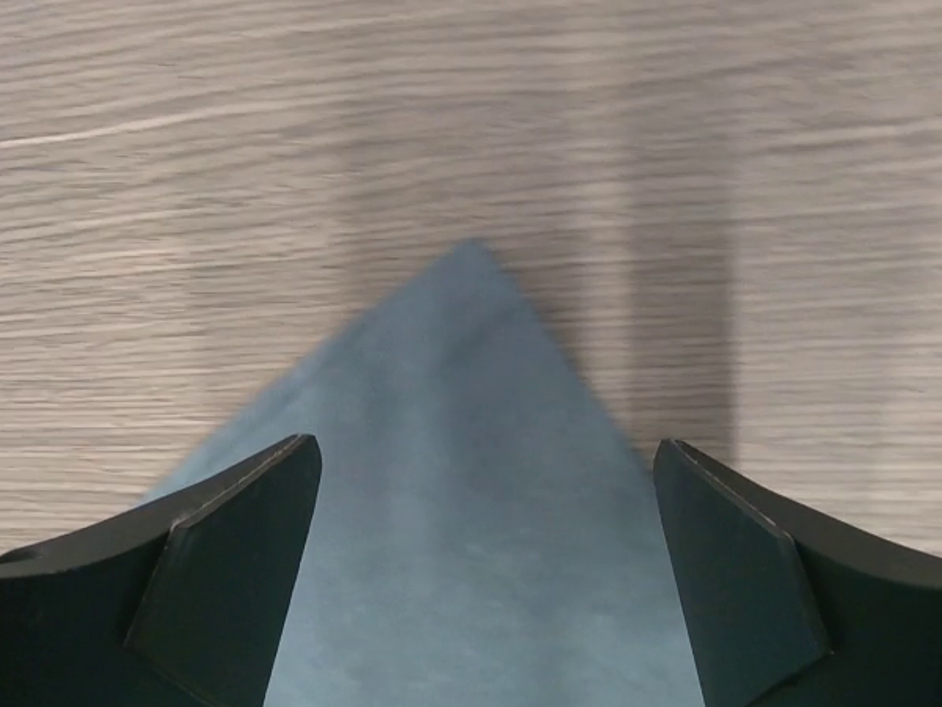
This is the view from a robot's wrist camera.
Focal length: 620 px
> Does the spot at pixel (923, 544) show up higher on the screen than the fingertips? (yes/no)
No.
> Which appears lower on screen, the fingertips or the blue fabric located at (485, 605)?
The blue fabric located at (485, 605).
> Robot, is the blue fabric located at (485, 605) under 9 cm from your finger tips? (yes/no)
Yes.
